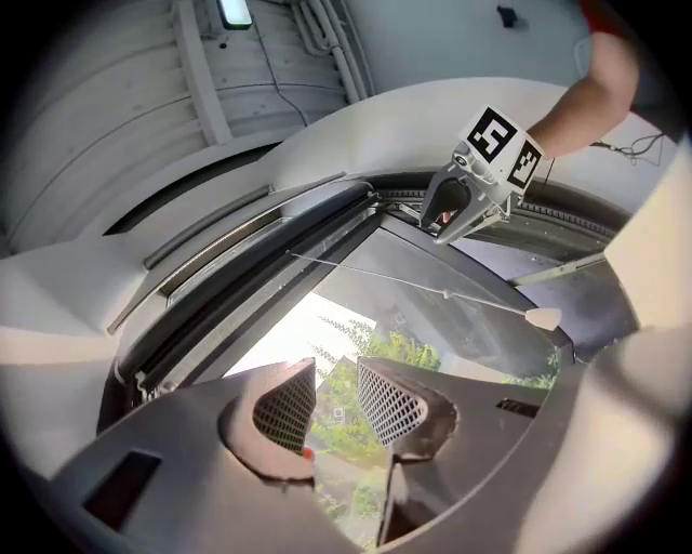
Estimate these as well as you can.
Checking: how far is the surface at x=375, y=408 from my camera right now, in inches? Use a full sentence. The range from the camera to the surface at x=375, y=408 is 3.6in.
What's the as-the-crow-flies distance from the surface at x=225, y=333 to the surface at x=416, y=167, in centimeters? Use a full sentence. The segment joining the surface at x=225, y=333 and the surface at x=416, y=167 has a length of 56.5cm.
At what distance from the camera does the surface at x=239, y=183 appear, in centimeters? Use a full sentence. The estimated depth of the surface at x=239, y=183 from the camera is 69.1cm.
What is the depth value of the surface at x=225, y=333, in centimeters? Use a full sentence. The distance between the lens and the surface at x=225, y=333 is 21.4cm.
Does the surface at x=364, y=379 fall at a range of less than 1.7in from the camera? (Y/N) N
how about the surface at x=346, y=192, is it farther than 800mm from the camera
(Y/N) N
